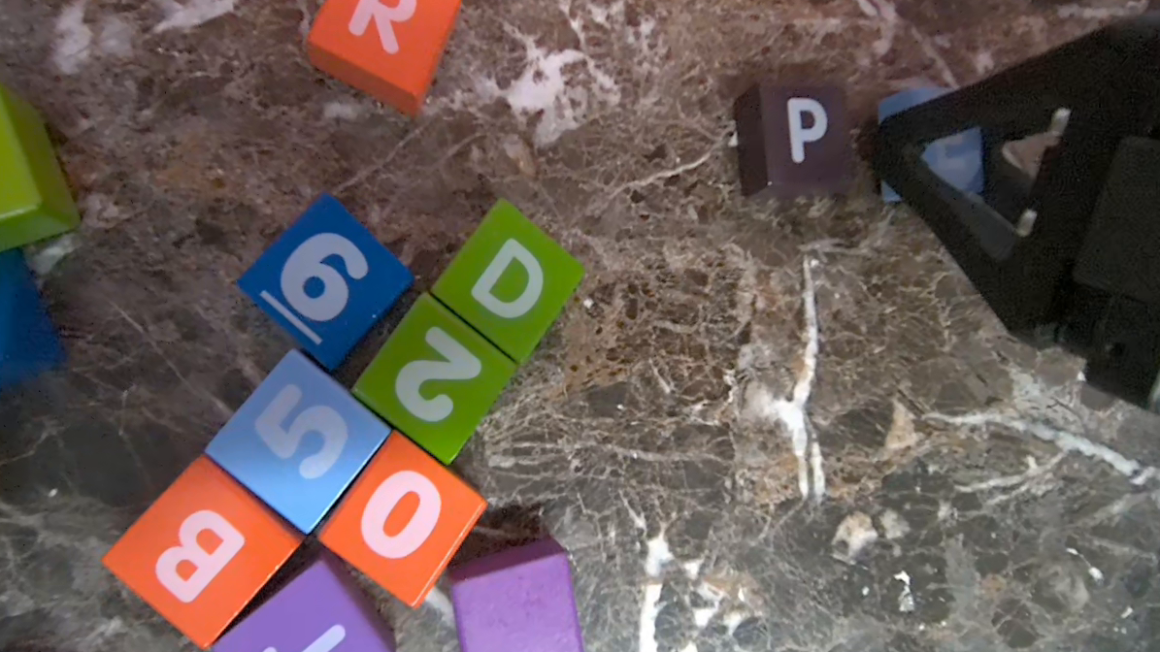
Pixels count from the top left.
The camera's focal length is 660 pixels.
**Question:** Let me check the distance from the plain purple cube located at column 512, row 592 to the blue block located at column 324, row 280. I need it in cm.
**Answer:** about 8.5 cm

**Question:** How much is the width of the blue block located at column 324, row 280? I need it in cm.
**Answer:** about 2.9 cm

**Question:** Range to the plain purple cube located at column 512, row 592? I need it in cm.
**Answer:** about 16.5 cm

